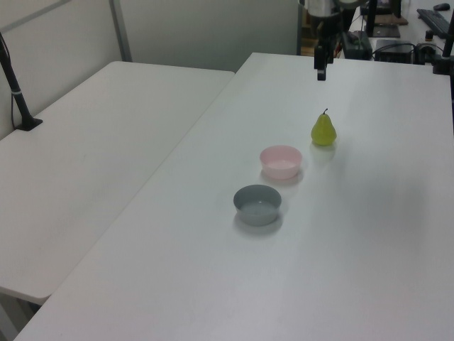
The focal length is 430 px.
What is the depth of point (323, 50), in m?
1.062
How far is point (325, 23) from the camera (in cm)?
104.8
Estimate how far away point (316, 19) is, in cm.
106.0
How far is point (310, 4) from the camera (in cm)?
103.5
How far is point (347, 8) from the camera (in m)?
0.925
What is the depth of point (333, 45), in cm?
113.8
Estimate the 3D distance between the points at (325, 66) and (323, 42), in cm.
6.0
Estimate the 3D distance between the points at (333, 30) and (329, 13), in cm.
4.9
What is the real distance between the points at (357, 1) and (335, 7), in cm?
13.2
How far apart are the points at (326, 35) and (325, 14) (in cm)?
5.5
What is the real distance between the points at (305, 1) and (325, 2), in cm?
6.7
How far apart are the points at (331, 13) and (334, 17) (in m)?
0.031
